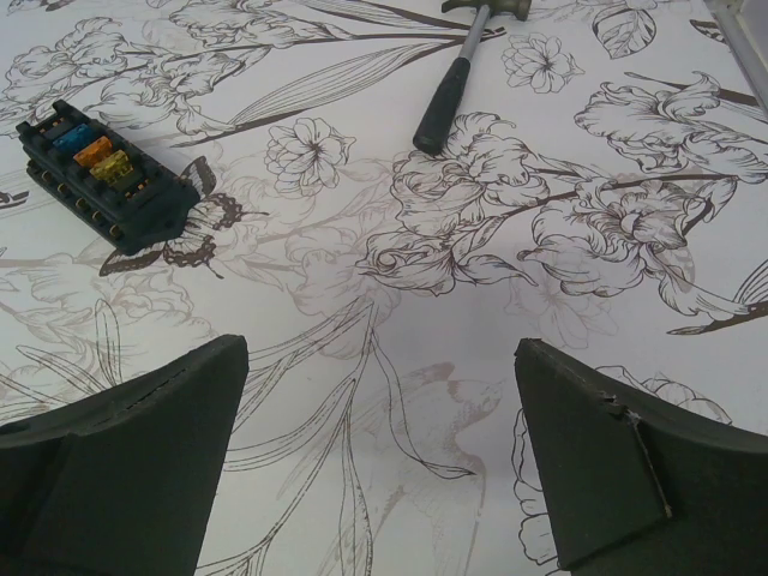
Prompt: What's the remaining forward stroke to the flower-print table cover seen at (588, 213)? Answer in a sentence.
Response: Projected onto the approach axis, the distance from the fingertips to the flower-print table cover seen at (588, 213) comes to 12cm.

Prompt: Say whether the blue fuse seen at (78, 137) is left of the gripper. (Y/N)
Response: Y.

Prompt: How far ahead of the fingertips, in the direction they point, is the blue fuse seen at (78, 137)? Answer in a sentence.
Response: The axial distance from the jaws to the blue fuse seen at (78, 137) is 14cm.

Prompt: Along the gripper's forward direction, how far do the fingertips have left to the yellow fuse seen at (113, 167)? Answer in a sentence.
Response: The approach depth from the fingertips to the yellow fuse seen at (113, 167) is about 12cm.

Prompt: Looking at the image, does the yellow fuse seen at (113, 167) sit to the right of the end effector? (Y/N)
Response: N.

Prompt: Does the flower-print table cover seen at (588, 213) appear on the right-hand side relative to the gripper? (Y/N)
Response: Y.

